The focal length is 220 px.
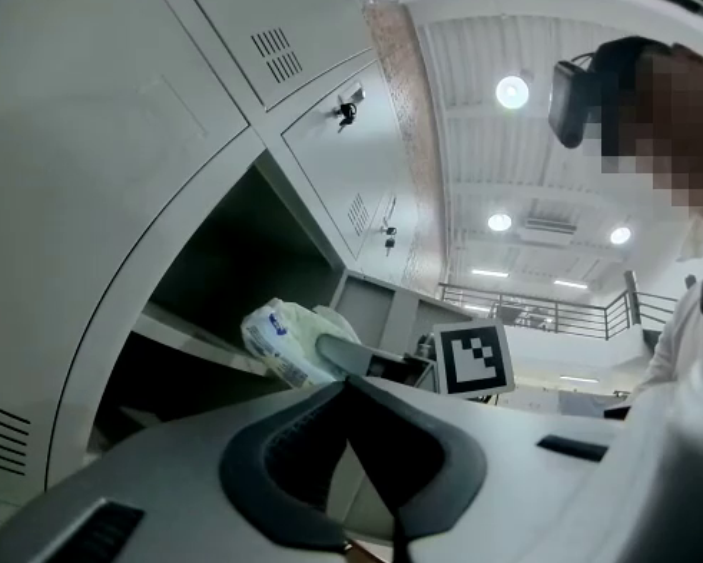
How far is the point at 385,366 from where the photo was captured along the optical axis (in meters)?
0.20

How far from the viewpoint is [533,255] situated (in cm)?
464.4

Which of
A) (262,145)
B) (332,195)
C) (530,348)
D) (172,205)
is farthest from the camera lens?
(530,348)

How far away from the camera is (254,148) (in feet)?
0.64

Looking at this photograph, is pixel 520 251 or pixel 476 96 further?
pixel 520 251

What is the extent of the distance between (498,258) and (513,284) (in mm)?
886

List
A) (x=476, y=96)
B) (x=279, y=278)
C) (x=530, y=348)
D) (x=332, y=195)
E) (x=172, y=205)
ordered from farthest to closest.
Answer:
1. (x=530, y=348)
2. (x=476, y=96)
3. (x=279, y=278)
4. (x=332, y=195)
5. (x=172, y=205)

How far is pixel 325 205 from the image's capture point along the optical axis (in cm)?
32.1

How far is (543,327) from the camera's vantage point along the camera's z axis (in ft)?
14.86

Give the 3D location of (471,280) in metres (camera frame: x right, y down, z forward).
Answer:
(3.436, -0.031, 5.751)

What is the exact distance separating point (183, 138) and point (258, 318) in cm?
18.6

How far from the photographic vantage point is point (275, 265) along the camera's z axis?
48.0cm

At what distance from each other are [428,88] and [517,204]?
295.9 cm

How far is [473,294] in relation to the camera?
516.5 cm

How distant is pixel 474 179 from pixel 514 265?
2914mm

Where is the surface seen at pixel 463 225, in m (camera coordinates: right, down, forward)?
(2.838, -1.405, 5.058)

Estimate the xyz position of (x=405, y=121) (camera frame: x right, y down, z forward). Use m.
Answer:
(0.549, -1.581, 1.808)

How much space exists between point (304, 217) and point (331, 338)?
0.573ft

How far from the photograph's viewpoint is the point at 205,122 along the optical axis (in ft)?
0.47

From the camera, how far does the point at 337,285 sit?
392 millimetres

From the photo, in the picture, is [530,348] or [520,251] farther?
[520,251]

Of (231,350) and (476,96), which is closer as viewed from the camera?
(231,350)

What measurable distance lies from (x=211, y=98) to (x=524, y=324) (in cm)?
654.2
